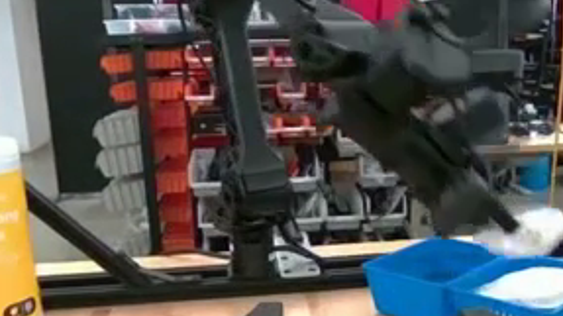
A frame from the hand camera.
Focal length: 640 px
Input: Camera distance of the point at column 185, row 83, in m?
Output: 2.713 m.
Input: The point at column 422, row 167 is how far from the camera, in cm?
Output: Estimated at 56.5 cm.
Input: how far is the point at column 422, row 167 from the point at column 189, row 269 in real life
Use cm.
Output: That's roughly 39.1 cm.
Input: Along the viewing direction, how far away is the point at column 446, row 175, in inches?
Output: The depth is 22.2 in.
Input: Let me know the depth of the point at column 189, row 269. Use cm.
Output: About 83.3 cm from the camera.
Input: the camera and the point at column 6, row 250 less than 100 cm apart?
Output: Yes
